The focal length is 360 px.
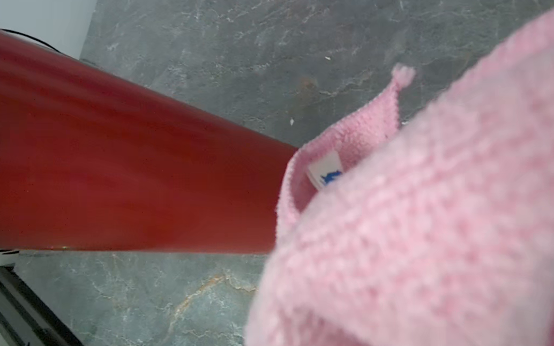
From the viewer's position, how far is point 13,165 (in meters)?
0.114

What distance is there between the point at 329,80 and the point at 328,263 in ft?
0.752

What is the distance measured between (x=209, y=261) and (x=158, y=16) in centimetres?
30.4

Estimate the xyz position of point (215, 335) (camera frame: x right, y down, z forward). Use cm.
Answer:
(-4.4, 11.6, 29.4)

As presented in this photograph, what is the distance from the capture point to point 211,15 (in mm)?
395

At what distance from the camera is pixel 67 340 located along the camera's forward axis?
0.455 meters

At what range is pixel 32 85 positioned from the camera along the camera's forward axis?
116mm

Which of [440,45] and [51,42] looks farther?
[51,42]

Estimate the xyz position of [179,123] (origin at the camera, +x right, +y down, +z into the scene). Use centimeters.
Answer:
(-3.5, -1.8, 14.8)

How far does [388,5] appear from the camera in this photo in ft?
0.788

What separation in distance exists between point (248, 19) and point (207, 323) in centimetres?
25.1

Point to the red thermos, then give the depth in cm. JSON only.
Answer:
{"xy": [81, 169], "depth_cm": 12.4}

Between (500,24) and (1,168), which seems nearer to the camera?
(1,168)

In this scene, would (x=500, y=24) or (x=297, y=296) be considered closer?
(x=297, y=296)

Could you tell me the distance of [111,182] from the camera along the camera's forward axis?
0.130 meters

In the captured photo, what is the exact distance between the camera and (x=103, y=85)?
0.133m

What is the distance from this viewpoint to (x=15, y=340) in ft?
1.752

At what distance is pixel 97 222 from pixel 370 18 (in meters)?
0.207
